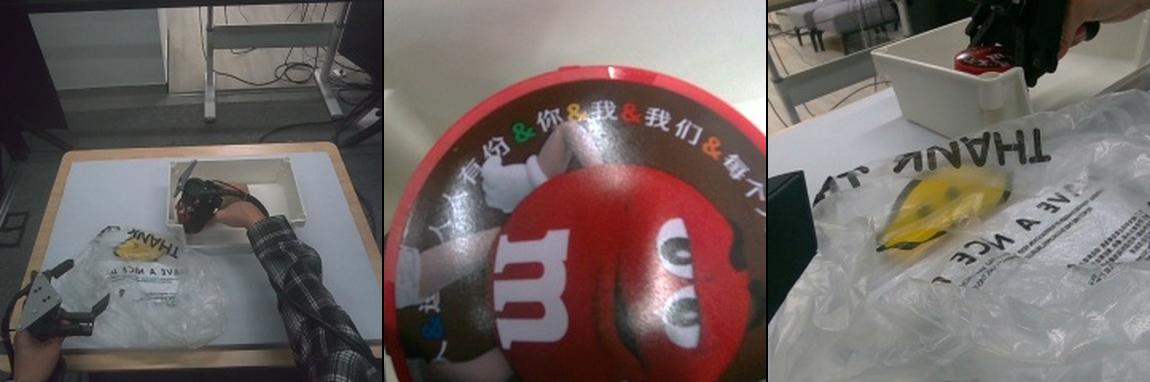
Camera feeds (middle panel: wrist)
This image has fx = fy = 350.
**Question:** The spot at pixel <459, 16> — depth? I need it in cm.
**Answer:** 5.6 cm.

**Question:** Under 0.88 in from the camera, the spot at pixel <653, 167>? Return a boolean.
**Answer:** False

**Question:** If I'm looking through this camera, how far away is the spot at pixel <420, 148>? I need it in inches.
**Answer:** 3.5 in.

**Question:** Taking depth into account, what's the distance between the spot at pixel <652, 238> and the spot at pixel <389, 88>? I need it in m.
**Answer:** 0.059 m.

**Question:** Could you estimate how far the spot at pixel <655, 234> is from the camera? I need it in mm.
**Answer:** 51 mm.

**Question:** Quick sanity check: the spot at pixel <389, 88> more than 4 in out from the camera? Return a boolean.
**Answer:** False

